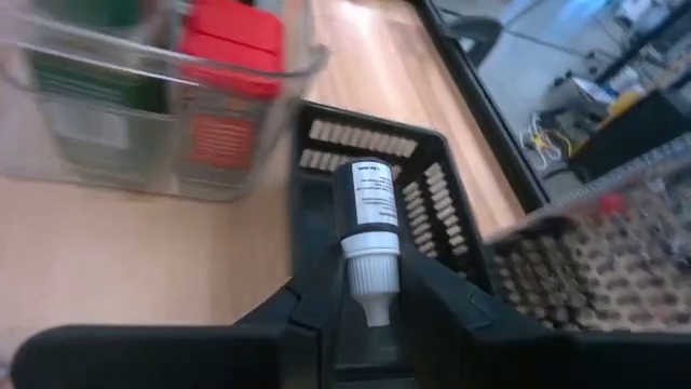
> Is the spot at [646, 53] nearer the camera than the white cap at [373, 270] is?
nope
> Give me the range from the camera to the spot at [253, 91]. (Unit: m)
0.155
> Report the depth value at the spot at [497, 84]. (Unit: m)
2.401
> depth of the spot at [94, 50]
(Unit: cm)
12.4
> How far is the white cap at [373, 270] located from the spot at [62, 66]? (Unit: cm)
13.5
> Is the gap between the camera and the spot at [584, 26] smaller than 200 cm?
nope
